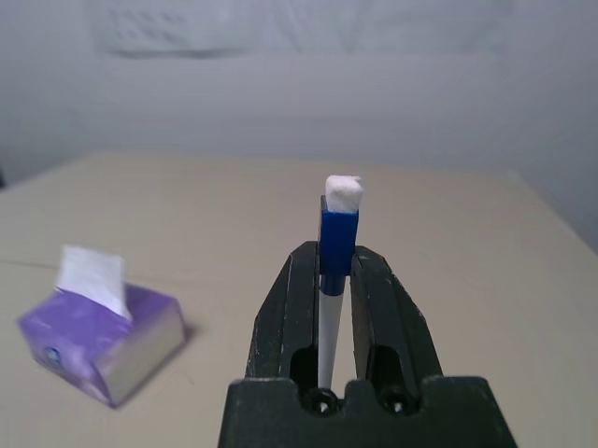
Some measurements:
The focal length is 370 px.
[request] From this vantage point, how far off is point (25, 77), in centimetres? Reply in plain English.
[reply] The camera sees point (25, 77) at a depth of 141.2 cm.
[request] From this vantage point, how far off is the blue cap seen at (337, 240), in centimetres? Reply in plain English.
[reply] The camera sees the blue cap seen at (337, 240) at a depth of 11.5 cm.
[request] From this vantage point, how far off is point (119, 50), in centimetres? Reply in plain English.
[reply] The camera sees point (119, 50) at a depth of 129.9 cm.
